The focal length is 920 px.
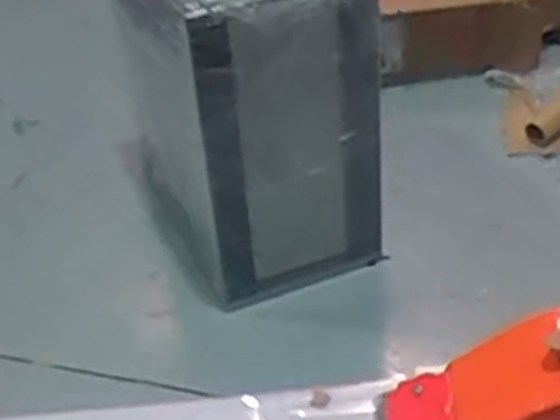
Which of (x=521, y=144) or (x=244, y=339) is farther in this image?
(x=521, y=144)

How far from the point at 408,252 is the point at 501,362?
1366mm

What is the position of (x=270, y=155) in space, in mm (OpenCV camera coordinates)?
(-16, -90, 1531)

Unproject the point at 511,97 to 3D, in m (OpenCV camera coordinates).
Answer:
(0.522, -0.253, 2.047)

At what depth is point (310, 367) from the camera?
1699 millimetres

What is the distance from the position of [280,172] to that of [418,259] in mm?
390

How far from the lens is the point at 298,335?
5.537 feet

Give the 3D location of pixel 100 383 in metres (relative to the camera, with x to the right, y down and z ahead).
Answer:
(-0.289, 0.278, 1.501)

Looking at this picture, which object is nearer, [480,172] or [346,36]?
[346,36]

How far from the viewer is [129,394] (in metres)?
1.51

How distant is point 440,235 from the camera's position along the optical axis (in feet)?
5.97

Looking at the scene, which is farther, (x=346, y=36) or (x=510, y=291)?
(x=510, y=291)

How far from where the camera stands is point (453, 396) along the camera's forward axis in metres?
0.44

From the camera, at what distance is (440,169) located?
1.91 meters

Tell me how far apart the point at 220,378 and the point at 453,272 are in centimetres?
50.5

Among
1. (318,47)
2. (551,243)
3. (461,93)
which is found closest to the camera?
(318,47)

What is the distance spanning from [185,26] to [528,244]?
2.840 feet

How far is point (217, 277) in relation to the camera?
1.60 meters

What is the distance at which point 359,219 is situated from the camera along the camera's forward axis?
1.71m

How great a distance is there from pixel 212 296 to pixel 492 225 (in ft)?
1.98

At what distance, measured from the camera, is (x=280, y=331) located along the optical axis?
1.67m

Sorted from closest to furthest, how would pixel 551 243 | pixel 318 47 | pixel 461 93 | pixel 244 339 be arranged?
pixel 318 47 < pixel 244 339 < pixel 551 243 < pixel 461 93

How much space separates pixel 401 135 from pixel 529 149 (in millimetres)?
273
